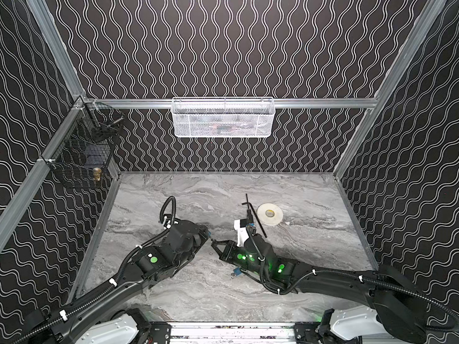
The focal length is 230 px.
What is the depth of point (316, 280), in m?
0.538
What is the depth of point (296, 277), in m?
0.570
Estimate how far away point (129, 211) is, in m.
1.071
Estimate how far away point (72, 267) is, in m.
0.897
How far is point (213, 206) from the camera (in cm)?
109.1
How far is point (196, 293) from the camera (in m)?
0.845
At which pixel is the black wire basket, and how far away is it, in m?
(80, 158), 0.950 m
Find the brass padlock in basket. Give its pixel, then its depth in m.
(97, 170), 0.824 m
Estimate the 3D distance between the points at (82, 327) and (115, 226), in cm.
63.7
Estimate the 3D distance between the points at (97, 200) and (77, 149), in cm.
25.8
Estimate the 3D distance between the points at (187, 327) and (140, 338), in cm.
18.8
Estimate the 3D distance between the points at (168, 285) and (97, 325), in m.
0.332
